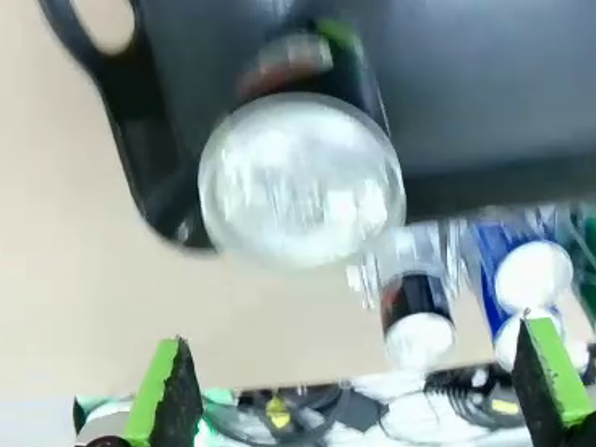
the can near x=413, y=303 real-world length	7.0cm
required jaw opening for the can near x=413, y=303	4.9cm
